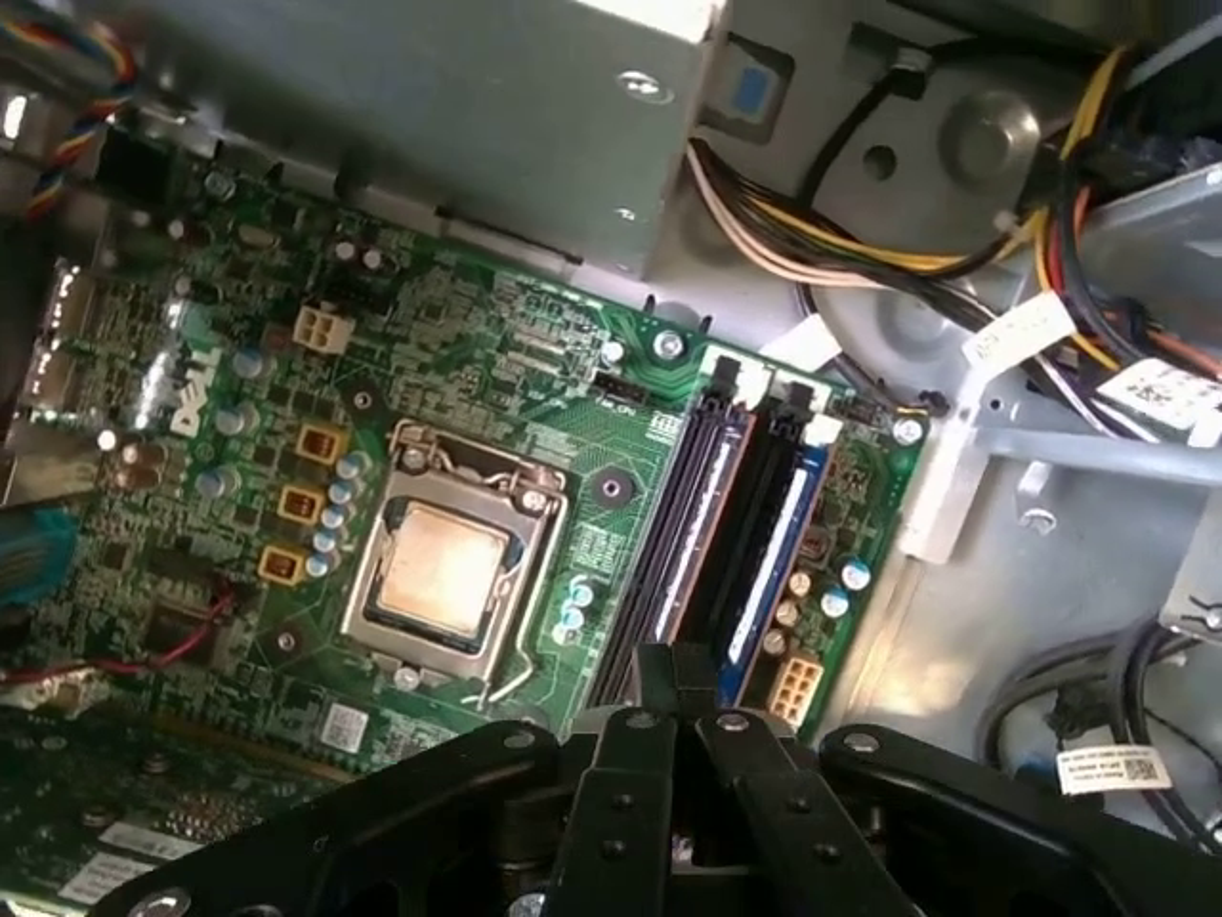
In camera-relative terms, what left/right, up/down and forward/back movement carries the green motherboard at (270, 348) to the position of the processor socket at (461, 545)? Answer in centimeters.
right 5.2, then down 5.5, then forward 0.5

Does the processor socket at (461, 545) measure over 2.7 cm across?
Yes

